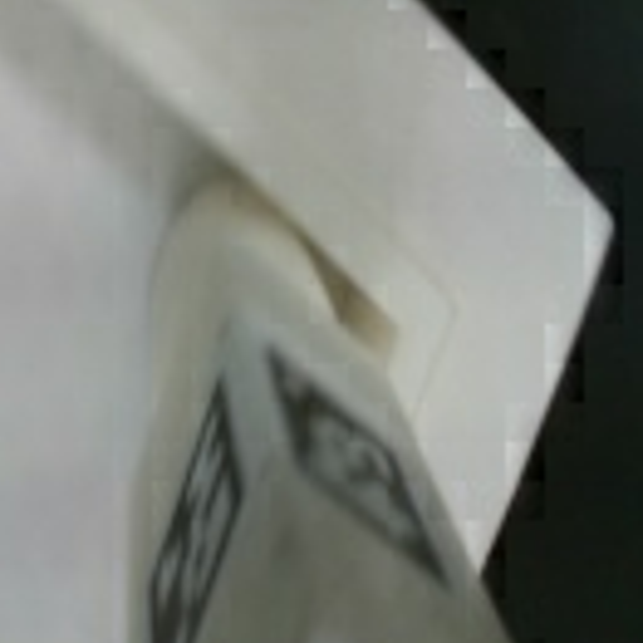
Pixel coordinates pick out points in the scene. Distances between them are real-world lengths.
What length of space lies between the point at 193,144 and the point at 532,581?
0.095 m

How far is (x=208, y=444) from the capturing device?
0.304ft

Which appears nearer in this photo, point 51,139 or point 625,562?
point 51,139

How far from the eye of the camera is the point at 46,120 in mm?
138

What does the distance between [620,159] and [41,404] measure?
0.394 feet

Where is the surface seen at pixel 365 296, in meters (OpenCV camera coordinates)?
(0.007, -0.002, 0.131)

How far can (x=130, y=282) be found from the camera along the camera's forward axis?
146 mm

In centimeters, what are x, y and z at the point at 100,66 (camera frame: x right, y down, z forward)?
(-4.0, -2.6, 13.8)

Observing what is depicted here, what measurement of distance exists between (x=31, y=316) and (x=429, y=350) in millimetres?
74

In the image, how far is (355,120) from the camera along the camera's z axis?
0.406ft

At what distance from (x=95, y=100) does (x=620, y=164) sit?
0.106m

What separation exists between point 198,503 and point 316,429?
1.5 cm

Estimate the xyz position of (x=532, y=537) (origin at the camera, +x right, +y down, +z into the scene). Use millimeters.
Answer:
(46, 27, 178)

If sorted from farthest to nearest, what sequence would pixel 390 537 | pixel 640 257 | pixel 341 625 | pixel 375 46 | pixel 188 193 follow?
pixel 640 257, pixel 188 193, pixel 375 46, pixel 390 537, pixel 341 625

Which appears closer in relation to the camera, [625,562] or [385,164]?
[385,164]

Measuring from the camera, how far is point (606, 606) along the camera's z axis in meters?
0.185

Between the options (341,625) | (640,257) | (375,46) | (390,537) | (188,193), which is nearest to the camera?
(341,625)

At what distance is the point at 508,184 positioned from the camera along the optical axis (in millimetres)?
131

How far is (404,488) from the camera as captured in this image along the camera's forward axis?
9.7 cm

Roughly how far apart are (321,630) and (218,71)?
0.069 m

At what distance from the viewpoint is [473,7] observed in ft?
0.505

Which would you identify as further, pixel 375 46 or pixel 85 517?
pixel 85 517

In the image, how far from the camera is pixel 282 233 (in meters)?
0.131
